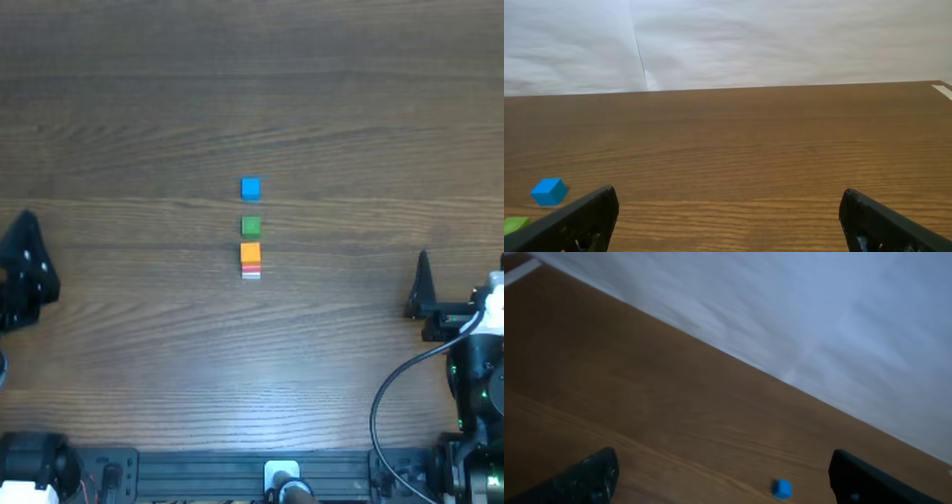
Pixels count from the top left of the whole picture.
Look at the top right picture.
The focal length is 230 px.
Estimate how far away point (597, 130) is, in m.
0.48
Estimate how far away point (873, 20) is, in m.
0.53
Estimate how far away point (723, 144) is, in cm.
41.9
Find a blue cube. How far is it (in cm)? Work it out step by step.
Position in the image: (548, 190)
Edges: (540, 180), (558, 204)
Size in pixels = √((558 − 540)² + (204 − 180)²) = 30 px
True size ≈ 4.2 cm
Distance from the camera = focal length × true size ÷ size in pixels = 230 × 4.2 ÷ 30 = 32.2 cm
